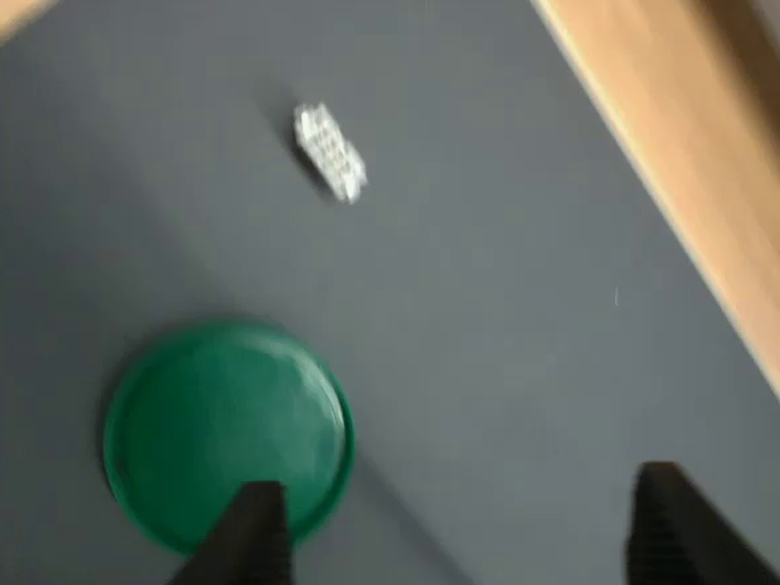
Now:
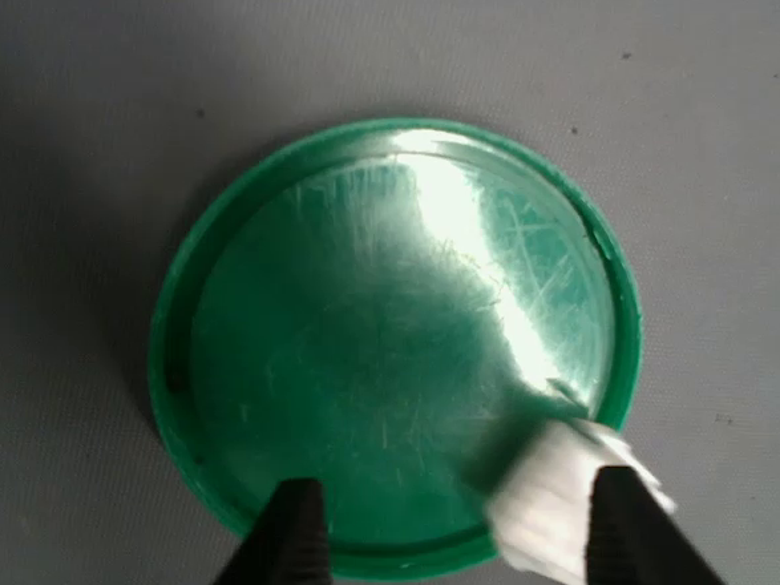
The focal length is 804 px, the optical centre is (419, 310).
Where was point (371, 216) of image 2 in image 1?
[214, 376]
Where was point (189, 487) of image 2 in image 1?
[131, 522]
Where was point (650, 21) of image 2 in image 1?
[339, 275]
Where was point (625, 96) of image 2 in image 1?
[333, 309]
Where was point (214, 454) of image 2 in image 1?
[143, 504]
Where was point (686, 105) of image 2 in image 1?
[364, 310]
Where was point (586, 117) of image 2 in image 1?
[316, 320]
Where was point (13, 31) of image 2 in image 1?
[43, 311]
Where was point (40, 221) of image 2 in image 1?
[55, 394]
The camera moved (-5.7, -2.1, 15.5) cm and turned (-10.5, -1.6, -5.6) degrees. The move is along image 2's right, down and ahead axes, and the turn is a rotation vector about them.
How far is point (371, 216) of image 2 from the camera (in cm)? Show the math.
In image 1: (214, 376)
Lens distortion: small
Corrected for the turn = (214, 376) rotated by (10.5, 1.6, 5.6) degrees = (239, 209)
Disparity in x = 239 - 371 = -132 px
Pixels from centre = 239 - 419 = -180 px
Depth = (focal length · move right - pixels from centre · move ahead) / disparity = (804 · (-5.7) - (-180) · 15.5) / (-132) = (-4582.8 - (-2790)) / (-132) = -1792.8 / (-132) = 13.6 cm
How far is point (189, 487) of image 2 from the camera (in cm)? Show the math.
In image 1: (131, 522)
Lens distortion: small
Corrected for the turn = (131, 522) rotated by (10.5, 1.6, 5.6) degrees = (152, 342)
Disparity in y = 342 - 487 = -145 px
Pixels from centre = 342 - 310 = 32 px
Depth = (focal length · move down - pixels from centre · move ahead) / disparity = (804 · (-2.1) - 32 · 15.5) / (-145) = (-1688.4 - 496) / (-145) = -2184.4 / (-145) = 15.1 cm
